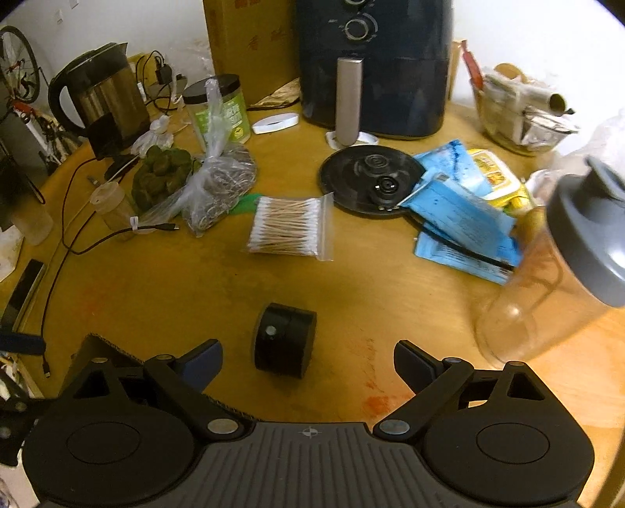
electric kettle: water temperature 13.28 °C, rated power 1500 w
> What is the depth value of the surface at (307, 231)? Report lengths in cm.
about 27.2 centimetres
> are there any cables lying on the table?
yes, there's a black cable on the left side of the table.
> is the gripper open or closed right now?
open
> How far is the puck located at (284, 340) from the surface at (247, 404)? Report lengths in cm.
about 6.3 centimetres
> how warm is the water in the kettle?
13.28 °C
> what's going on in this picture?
a black gripper reaches over a cluttered wooden table with a small black cylinder, a bag of cotton swabs, blue packets, a clear bottle and an air fryer on it.
> From the camera's viewpoint, is the surface at (231, 88) closer in than the puck located at (284, 340)?
no
